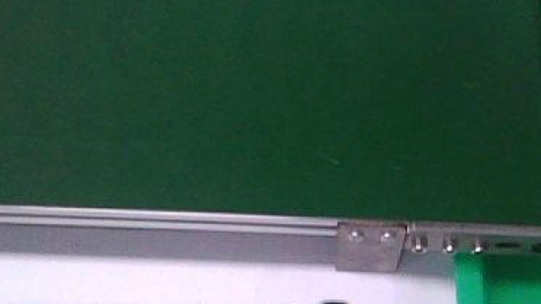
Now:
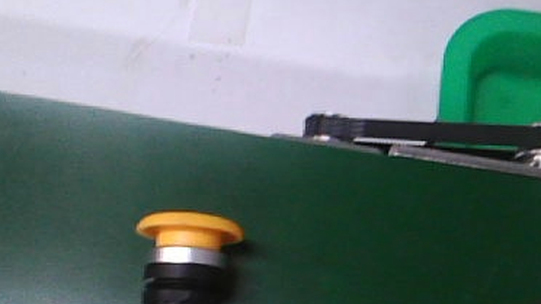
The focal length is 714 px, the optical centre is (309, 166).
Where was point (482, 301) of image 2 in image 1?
[487, 65]
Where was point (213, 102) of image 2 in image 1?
out of view
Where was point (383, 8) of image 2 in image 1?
out of view
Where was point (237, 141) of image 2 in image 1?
out of view
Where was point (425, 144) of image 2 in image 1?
out of view
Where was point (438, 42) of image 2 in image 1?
out of view
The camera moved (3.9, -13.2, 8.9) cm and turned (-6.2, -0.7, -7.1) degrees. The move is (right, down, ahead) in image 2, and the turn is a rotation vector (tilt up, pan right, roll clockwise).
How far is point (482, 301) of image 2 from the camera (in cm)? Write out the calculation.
Same point in image 1: (487, 65)
Lens distortion: small
Corrected for the turn = (487, 65) rotated by (6.2, 0.7, 7.1) degrees = (516, 9)
Parallax in y = 9 - 301 = -292 px
Pixels from centre = 9 - 166 = -157 px
Depth = (focal length × move down - pixels from centre × move ahead) / parallax = (714 × (-13.2) - (-157) × 8.9) / (-292) = (-9424.8 - (-1397.3)) / (-292) = -8027.5 / (-292) = 27.5 cm
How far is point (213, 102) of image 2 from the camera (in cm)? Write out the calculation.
Same point in image 1: out of view, so can't triangulate
Depth by eye ≈ 37.0 cm
